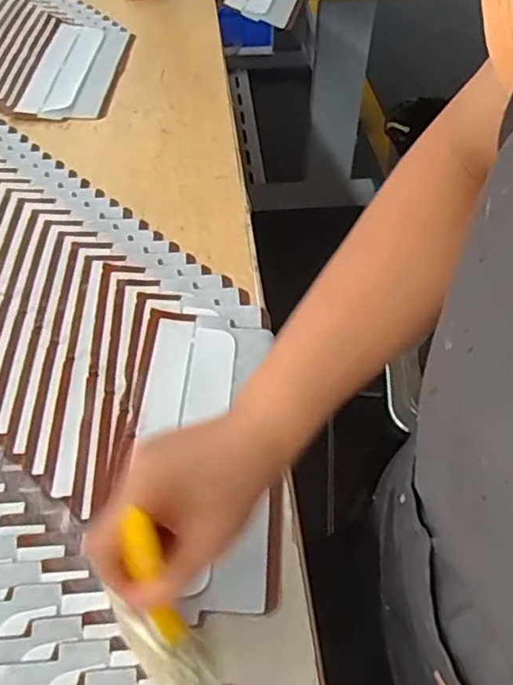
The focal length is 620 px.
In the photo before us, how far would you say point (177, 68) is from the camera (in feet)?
2.700

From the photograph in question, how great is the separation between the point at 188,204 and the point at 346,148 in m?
0.987

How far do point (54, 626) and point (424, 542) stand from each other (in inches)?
9.49

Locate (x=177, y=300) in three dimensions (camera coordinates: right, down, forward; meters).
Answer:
(-0.073, -0.041, 0.577)

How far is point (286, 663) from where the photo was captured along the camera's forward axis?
1.377 feet

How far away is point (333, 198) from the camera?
5.280 ft

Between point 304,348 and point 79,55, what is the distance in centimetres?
68.3

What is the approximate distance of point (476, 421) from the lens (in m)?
0.209

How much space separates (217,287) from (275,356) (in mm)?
255

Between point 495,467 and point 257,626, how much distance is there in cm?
28.5

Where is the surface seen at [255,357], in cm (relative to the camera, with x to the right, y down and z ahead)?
(-0.1, 1.1, 54.4)

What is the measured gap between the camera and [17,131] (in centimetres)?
73.4

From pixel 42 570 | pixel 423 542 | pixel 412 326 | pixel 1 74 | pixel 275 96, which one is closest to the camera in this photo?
pixel 412 326

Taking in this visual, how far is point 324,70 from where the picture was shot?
1.362 m

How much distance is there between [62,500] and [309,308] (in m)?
0.252

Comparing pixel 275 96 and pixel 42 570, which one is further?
pixel 275 96

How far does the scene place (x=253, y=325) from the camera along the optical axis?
1.859 ft

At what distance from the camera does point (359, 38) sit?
130.2 centimetres

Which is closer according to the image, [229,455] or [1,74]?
[229,455]

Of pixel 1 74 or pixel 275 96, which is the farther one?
pixel 275 96

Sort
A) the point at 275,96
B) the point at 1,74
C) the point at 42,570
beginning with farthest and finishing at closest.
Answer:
the point at 275,96 → the point at 1,74 → the point at 42,570

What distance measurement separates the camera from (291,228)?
1.605 meters

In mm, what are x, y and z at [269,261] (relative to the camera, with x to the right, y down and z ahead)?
(34, -211, 1581)
